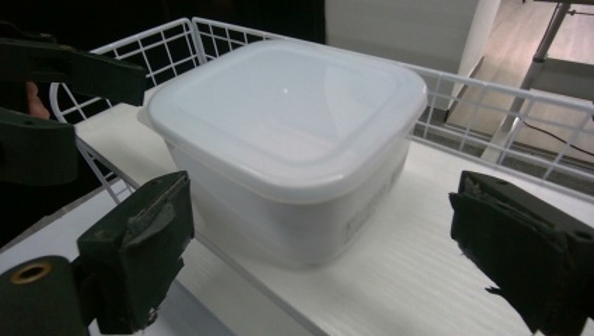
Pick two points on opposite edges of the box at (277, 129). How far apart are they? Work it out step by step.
Physical size ≈ 13.4 cm
Edge pixels: (229, 234), (316, 45)
Size in pixels = √((316 − 229)² + (234 − 45)²) = 208 px
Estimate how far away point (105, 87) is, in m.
0.18
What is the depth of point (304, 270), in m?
0.15
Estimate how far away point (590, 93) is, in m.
1.20
